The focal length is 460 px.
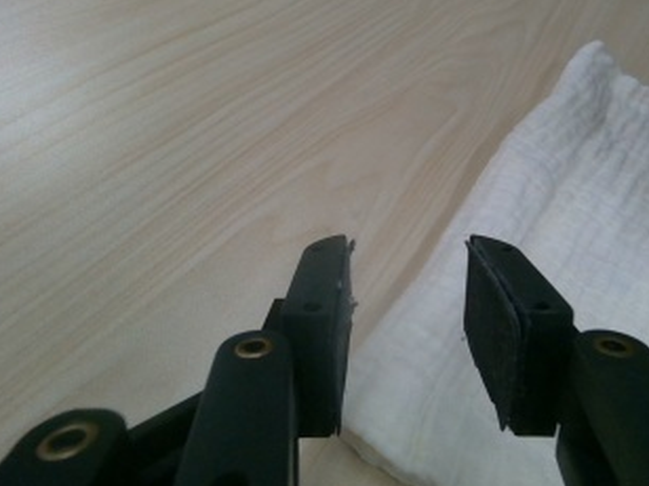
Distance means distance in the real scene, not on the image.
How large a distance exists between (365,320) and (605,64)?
24.3 cm

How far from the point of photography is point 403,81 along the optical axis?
0.26 meters

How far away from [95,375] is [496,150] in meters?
0.20

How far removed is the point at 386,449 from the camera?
0.462 ft

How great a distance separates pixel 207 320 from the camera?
164 millimetres

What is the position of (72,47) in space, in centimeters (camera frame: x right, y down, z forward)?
(-12.2, -9.6, 23.4)

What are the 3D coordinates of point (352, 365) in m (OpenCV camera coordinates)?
(0.010, 0.043, 0.159)

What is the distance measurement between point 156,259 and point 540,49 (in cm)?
27.7

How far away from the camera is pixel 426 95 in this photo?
0.25 metres

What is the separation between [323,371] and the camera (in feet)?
0.25

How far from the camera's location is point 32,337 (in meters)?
0.15

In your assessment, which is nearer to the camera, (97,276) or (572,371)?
(572,371)

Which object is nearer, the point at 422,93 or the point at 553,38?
the point at 422,93

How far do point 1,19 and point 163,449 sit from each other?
0.26 metres

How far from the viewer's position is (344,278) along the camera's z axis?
0.297 feet

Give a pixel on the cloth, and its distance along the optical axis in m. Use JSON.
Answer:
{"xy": [637, 232], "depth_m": 0.213}

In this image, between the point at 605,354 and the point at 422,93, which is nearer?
the point at 605,354

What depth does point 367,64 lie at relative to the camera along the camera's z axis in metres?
0.26
